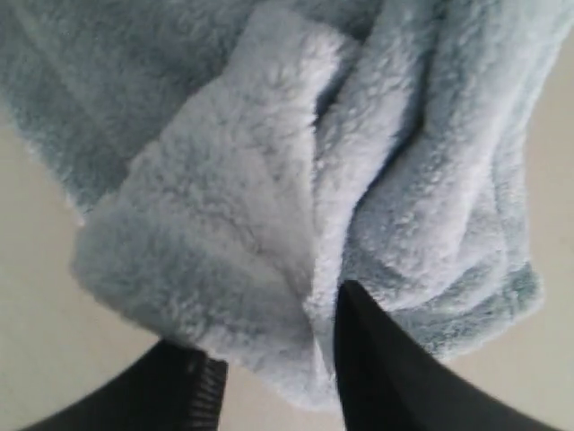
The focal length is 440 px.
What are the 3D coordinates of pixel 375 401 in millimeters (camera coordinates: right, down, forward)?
(17, 39, 84)

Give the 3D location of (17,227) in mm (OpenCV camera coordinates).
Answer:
(-78, 9, 130)

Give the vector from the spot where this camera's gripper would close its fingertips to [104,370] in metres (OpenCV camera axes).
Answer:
(-0.059, 0.025, 0.027)

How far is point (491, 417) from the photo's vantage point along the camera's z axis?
0.061 metres

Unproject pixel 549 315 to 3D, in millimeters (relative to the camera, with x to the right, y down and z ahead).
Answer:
(122, 55, 207)

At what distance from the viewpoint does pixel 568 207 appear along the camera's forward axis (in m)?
0.197

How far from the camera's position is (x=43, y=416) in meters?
0.143

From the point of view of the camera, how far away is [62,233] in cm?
13.5

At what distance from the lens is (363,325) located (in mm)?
93

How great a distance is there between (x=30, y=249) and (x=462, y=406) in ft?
0.402

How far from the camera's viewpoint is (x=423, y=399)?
0.067 metres

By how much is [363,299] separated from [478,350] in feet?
0.400

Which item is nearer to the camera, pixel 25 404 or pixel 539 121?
pixel 25 404

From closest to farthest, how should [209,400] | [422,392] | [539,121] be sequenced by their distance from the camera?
[422,392] < [209,400] < [539,121]

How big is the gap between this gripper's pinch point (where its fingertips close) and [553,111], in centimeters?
14.4

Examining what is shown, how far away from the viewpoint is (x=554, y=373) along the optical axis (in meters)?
0.216

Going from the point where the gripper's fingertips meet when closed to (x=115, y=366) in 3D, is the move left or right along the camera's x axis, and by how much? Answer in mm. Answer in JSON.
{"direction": "left", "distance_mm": 56}

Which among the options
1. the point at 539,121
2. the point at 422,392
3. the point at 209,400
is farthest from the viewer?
the point at 539,121

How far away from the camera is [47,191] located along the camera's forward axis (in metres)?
0.132

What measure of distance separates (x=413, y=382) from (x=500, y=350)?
6.08 inches

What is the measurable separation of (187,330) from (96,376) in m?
0.079

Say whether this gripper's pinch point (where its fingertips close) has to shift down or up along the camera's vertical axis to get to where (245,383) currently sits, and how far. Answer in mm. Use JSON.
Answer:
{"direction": "down", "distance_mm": 36}

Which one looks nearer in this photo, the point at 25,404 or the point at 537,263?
the point at 25,404

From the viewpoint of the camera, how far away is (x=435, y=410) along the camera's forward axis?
6.3 centimetres
